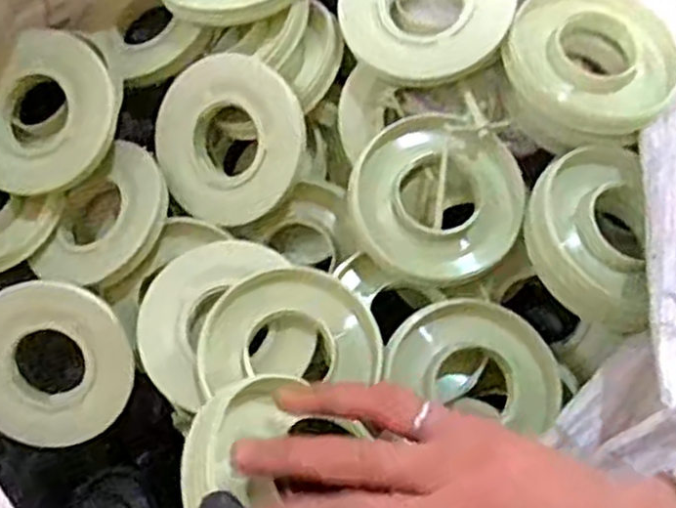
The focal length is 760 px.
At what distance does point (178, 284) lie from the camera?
55.8 centimetres

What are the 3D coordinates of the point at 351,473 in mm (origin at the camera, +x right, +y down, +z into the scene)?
(5, 91, 315)

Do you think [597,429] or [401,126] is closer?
[597,429]

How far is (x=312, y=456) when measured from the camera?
0.318 meters

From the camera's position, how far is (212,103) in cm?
60.9

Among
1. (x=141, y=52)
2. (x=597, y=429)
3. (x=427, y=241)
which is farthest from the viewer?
(x=141, y=52)

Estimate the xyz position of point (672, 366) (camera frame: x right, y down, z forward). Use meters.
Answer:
(0.204, 0.069, 0.476)

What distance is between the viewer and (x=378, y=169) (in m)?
0.593

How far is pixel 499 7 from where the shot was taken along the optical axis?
0.594 meters

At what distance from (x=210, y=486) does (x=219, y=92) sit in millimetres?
372

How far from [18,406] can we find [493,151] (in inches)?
16.48

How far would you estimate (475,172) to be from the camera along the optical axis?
597mm

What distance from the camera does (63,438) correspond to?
0.587m

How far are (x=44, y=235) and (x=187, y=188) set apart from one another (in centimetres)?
12.4

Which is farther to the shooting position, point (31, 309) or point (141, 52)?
point (141, 52)

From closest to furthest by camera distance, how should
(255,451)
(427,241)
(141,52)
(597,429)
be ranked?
(255,451) → (597,429) → (427,241) → (141,52)

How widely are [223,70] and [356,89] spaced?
0.107 m

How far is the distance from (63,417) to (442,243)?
0.325m

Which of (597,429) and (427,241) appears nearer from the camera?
(597,429)

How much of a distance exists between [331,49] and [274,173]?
12.0 cm

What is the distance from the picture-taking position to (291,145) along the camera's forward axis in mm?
587

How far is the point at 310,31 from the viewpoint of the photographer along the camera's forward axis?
2.128ft

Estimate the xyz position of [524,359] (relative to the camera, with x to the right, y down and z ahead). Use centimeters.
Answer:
(13.8, 7.9, 57.5)
